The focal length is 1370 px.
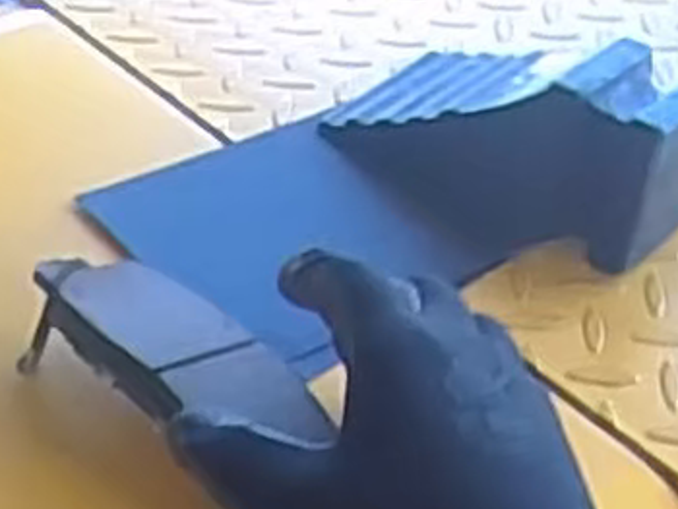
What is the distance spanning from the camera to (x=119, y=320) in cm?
49.0

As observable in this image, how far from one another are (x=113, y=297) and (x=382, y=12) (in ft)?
1.058

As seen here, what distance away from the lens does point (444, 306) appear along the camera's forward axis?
1.458 ft

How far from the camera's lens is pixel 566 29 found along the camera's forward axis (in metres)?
0.763

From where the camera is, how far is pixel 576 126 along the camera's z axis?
0.573 metres

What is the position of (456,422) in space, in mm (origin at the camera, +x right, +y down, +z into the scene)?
(33, 47, 380)

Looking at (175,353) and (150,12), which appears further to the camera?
(150,12)

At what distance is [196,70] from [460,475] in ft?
1.264

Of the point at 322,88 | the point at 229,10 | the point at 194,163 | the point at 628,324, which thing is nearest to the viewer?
the point at 628,324

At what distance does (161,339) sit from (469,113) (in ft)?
0.635

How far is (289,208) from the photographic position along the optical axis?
595 millimetres

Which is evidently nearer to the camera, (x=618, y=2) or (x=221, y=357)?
(x=221, y=357)

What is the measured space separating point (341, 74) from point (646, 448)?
0.293 metres

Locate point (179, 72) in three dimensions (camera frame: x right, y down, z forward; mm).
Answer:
(-80, -92, 703)

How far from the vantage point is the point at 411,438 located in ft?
1.244

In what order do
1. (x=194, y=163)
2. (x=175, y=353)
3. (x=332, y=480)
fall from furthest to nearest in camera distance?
(x=194, y=163) > (x=175, y=353) > (x=332, y=480)

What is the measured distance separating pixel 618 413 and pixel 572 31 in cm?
31.5

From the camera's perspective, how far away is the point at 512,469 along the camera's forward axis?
0.378 meters

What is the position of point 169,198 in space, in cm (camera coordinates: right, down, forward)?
(-7.3, -2.4, 60.2)

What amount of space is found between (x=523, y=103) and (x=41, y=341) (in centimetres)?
22.6

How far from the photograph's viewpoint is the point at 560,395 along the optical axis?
511mm

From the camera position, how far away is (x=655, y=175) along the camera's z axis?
55.4 centimetres

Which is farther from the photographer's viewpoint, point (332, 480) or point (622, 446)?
point (622, 446)
